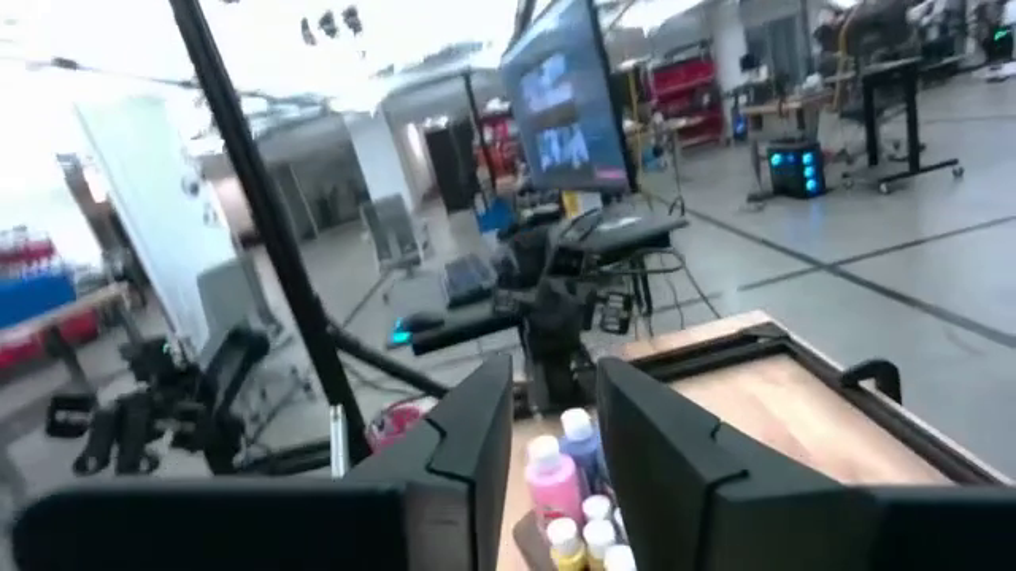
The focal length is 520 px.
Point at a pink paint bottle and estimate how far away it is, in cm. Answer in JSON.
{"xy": [551, 473], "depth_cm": 49.0}
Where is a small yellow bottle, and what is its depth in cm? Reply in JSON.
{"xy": [562, 528], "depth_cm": 47.3}
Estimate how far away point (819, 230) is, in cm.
407.3
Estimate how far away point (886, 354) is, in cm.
237.0
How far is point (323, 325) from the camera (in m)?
0.809
